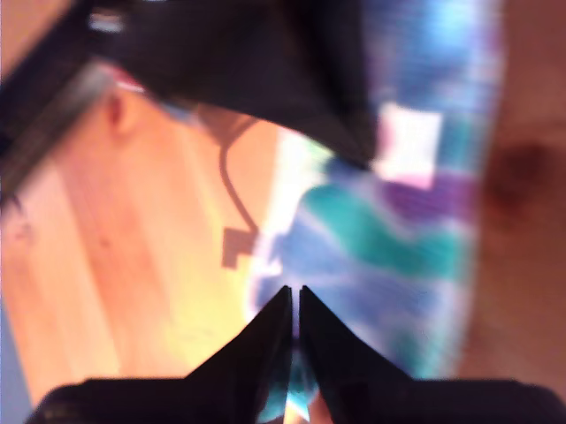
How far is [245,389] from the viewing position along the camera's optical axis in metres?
0.064

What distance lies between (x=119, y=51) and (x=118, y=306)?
17.4 cm

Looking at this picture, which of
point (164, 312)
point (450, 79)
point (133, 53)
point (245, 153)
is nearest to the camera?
point (133, 53)

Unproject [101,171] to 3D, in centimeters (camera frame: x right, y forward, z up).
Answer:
(-9.9, 21.4, 2.1)

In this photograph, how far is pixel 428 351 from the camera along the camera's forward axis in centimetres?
14.0

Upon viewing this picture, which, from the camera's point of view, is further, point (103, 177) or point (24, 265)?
point (24, 265)

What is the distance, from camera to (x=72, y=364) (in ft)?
0.764

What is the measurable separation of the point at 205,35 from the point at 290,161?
9.3 cm

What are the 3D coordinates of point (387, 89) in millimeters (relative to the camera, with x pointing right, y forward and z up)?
(36, 145, 44)

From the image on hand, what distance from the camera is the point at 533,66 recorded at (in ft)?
0.417

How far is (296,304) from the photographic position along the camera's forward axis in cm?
12.0

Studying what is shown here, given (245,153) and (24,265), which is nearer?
(245,153)

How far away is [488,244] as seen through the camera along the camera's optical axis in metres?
0.135

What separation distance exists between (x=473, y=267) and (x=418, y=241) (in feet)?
0.067

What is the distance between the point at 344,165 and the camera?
15.1 centimetres

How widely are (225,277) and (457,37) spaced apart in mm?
131

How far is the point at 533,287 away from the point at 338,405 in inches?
3.55

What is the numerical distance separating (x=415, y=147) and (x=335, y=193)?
3.2 centimetres

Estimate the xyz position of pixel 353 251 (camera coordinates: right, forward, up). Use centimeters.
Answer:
(2.4, 14.7, -1.4)

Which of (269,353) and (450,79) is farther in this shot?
(450,79)

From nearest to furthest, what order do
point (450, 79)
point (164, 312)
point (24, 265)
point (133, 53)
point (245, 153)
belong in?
1. point (133, 53)
2. point (450, 79)
3. point (245, 153)
4. point (164, 312)
5. point (24, 265)

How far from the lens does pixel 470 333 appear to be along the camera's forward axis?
0.138 meters

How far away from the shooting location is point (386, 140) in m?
0.146
